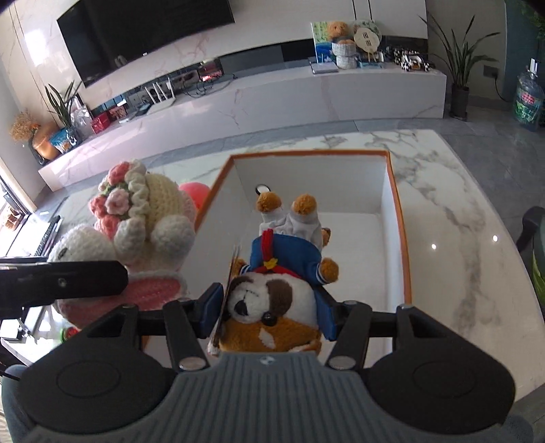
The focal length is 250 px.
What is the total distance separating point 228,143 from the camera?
4.808 ft

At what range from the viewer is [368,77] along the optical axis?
1144 mm

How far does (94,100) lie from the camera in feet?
4.96

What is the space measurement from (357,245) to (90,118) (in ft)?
7.33

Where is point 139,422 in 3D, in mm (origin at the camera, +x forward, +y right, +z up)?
(35, -26, -38)

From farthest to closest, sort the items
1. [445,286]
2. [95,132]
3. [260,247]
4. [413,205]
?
1. [95,132]
2. [413,205]
3. [445,286]
4. [260,247]

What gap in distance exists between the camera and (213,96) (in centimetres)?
131.7

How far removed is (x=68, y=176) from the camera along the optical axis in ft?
5.93

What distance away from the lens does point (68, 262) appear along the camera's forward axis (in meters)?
0.09

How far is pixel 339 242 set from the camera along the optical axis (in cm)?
34.8

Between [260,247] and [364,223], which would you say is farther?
[364,223]

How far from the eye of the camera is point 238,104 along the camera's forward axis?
1353mm

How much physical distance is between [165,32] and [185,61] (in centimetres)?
27.3

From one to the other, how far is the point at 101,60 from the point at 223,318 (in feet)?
6.42

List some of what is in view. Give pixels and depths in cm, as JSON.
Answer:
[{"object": "crochet bear", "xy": [150, 211], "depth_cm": 13.8}, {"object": "box", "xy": [397, 204], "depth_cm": 23.0}, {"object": "brown-and-white plush dog", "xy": [269, 300], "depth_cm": 12.1}]

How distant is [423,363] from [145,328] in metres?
0.09

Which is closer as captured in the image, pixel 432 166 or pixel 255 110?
pixel 432 166

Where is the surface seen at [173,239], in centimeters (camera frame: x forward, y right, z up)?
(13.7, -5.3, -0.6)
